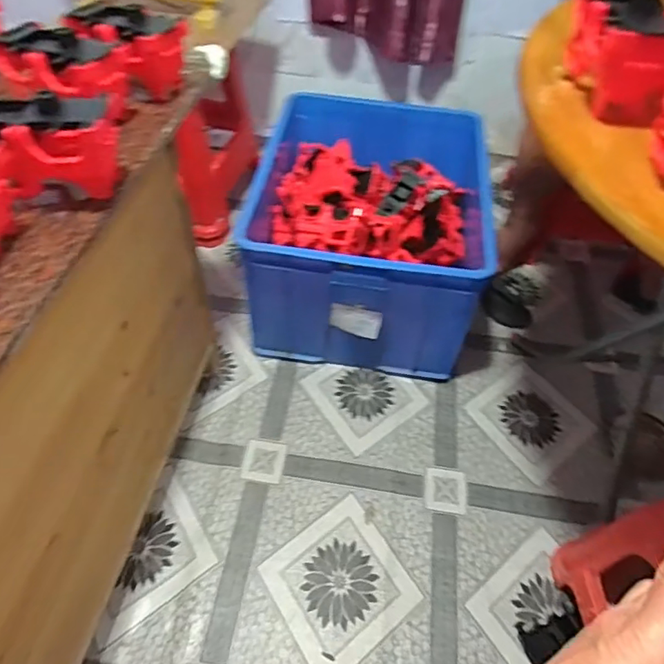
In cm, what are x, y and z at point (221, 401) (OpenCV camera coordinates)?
(-23.9, 15.0, 115.1)

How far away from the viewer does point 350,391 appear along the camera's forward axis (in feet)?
3.867

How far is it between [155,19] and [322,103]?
705 mm

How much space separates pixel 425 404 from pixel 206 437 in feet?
1.548

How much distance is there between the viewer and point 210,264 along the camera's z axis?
141.0 cm

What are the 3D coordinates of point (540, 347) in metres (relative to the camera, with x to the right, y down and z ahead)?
(0.487, 0.036, 1.247)

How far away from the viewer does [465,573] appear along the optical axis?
942mm

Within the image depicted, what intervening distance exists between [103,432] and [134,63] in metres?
0.483

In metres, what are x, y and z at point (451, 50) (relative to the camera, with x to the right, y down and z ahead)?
(0.326, -0.771, 1.456)

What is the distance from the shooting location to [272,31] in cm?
150.2

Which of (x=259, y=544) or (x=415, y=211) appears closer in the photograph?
(x=259, y=544)

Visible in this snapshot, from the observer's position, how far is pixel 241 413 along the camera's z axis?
1.127 meters

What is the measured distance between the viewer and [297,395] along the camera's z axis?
1.161 meters

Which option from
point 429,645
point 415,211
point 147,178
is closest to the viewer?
point 147,178

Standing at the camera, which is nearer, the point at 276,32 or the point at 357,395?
the point at 357,395

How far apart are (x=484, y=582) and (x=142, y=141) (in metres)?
0.884

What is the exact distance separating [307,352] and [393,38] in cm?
84.8

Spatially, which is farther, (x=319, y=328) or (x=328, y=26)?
(x=328, y=26)

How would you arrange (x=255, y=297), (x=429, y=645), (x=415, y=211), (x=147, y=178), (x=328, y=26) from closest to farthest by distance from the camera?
1. (x=147, y=178)
2. (x=429, y=645)
3. (x=255, y=297)
4. (x=415, y=211)
5. (x=328, y=26)

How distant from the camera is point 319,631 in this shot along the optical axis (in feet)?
2.854

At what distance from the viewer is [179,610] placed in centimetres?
88.0

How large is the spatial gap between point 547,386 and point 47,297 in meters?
1.055

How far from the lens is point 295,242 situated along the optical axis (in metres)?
1.135
